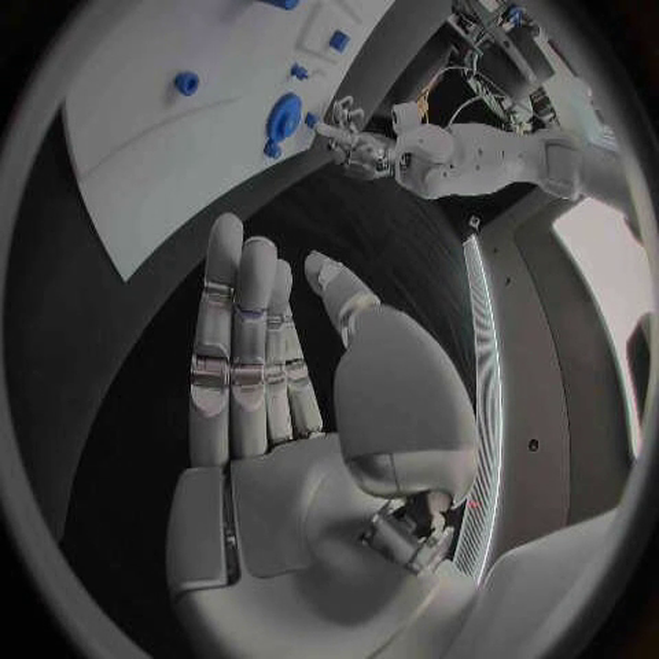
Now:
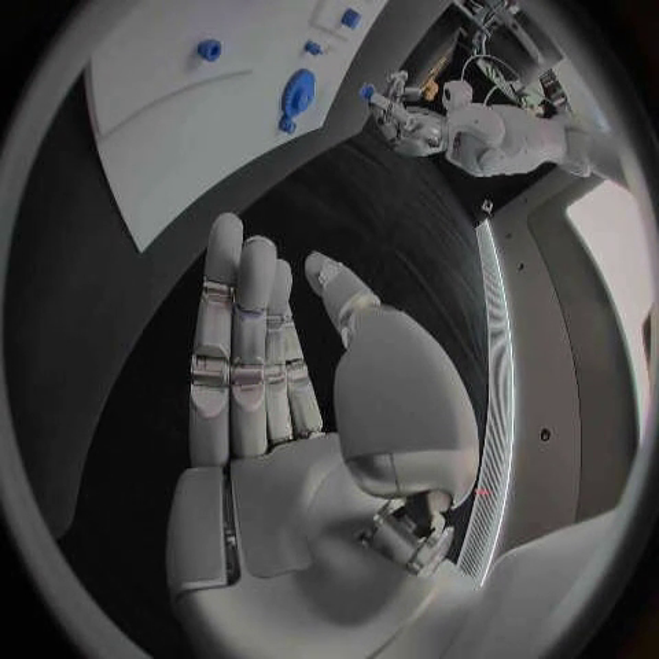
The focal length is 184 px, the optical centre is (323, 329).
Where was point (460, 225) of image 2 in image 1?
[447, 241]
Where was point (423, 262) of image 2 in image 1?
[410, 280]
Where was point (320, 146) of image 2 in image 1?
[308, 167]
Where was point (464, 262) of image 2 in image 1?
[451, 278]
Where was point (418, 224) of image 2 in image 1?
[405, 241]
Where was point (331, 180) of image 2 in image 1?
[320, 199]
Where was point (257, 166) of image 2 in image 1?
[243, 190]
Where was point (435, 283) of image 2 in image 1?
[423, 300]
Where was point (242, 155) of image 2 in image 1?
[227, 182]
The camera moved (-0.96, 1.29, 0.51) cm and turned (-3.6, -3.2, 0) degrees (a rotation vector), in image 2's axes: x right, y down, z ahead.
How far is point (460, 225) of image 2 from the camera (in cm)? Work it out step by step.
Same point in image 1: (447, 241)
Lens distortion: too large to triangulate
Depth ≈ 144.9 cm
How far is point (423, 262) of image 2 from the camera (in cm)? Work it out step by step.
Same point in image 1: (410, 280)
Lens distortion: too large to triangulate
Depth ≈ 94.4 cm
